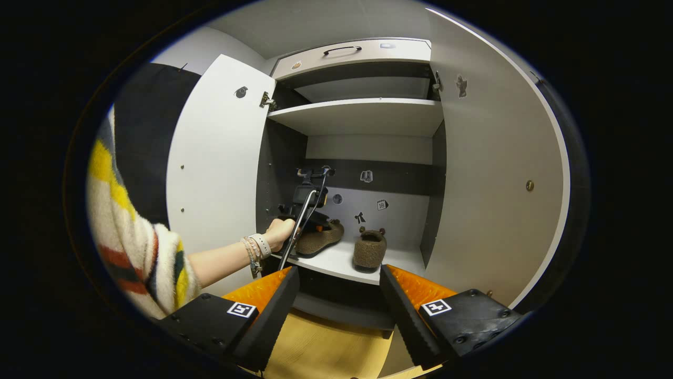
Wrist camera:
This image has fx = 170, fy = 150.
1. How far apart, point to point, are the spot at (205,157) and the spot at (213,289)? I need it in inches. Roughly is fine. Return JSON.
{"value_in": 15}
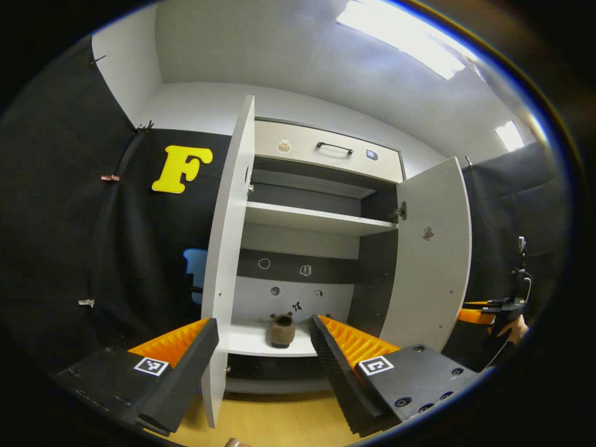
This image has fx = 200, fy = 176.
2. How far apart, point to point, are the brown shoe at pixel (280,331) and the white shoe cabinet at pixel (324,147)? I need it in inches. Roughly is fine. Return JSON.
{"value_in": 25}
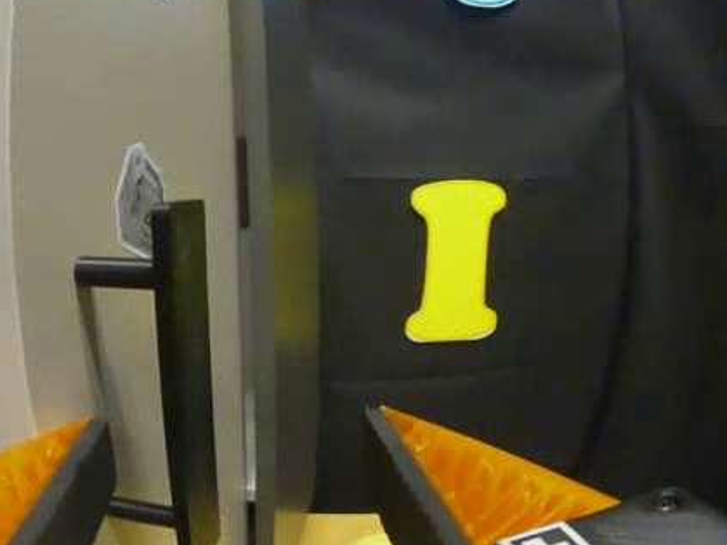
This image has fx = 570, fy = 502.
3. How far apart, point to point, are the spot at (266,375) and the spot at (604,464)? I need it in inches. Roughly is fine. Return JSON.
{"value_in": 39}
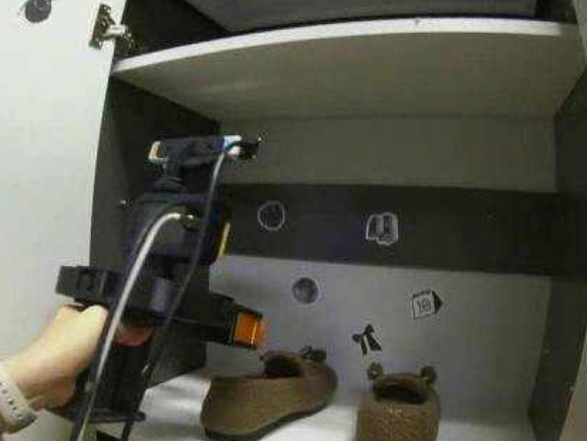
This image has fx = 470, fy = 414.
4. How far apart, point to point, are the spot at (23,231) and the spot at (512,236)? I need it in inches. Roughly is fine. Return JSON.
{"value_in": 22}
